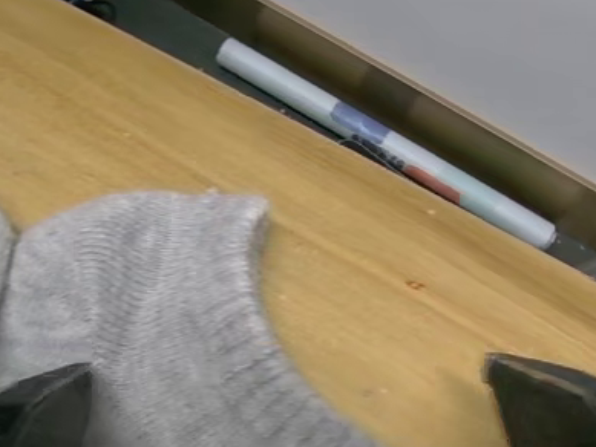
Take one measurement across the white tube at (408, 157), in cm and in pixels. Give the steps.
Physical span ≈ 58.0 cm
Opposite edges: (220, 49), (552, 241)
Span in the image = sqrt((552 - 220)^2 + (241 - 49)^2) = 384 px
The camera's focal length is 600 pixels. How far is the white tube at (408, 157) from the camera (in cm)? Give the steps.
Depth = focal length * physical span / span in the image = 600 * 58.0 / 384 = 90.6 cm
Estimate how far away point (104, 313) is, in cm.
11.9
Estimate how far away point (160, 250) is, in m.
0.13
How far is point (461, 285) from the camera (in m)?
0.14
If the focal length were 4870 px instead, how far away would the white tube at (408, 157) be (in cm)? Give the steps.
Depth = focal length * physical span / span in the image = 4870 * 58.0 / 384 = 735.6 cm
